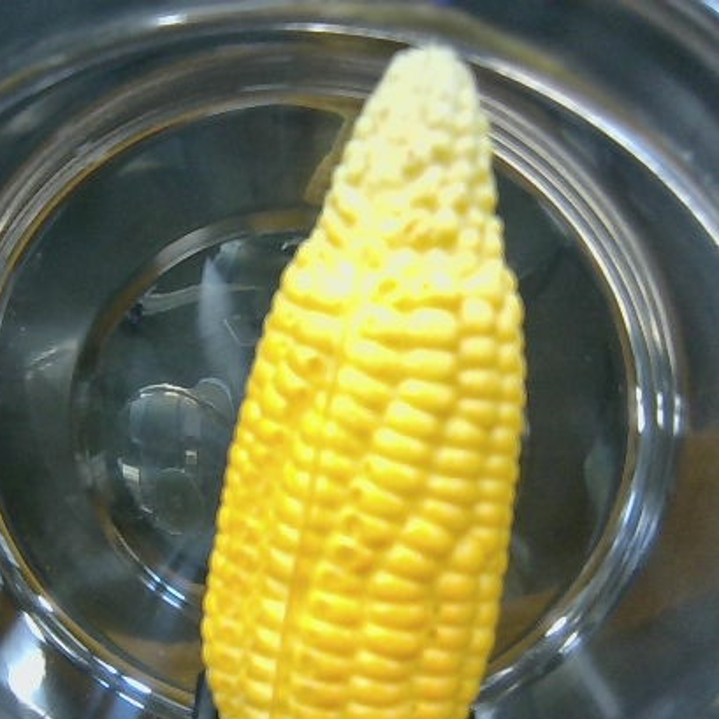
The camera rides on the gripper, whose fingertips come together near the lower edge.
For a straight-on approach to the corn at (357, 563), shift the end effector 0.1 cm right and 4.3 cm up.
